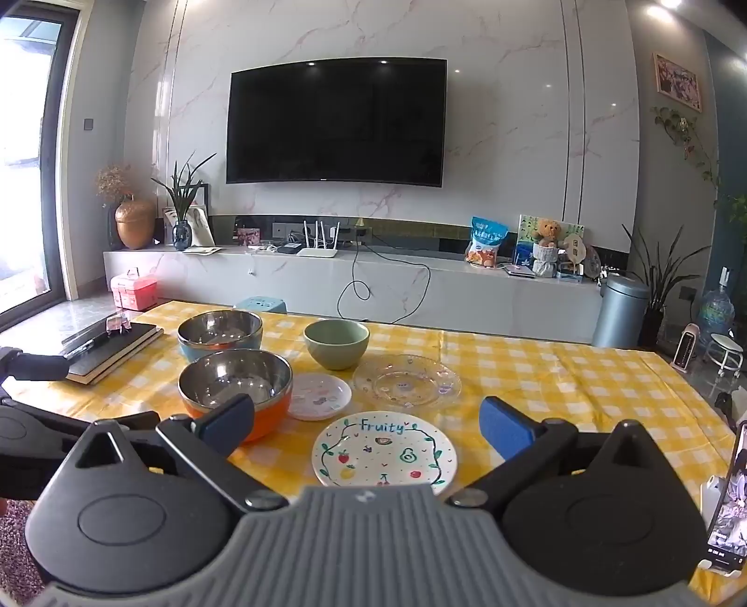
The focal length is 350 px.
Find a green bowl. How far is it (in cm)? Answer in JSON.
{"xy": [330, 349], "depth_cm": 48.0}
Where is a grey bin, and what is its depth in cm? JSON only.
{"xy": [626, 296], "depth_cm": 127.9}
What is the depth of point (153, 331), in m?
0.56
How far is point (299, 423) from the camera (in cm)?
39.4
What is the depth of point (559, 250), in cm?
162.0
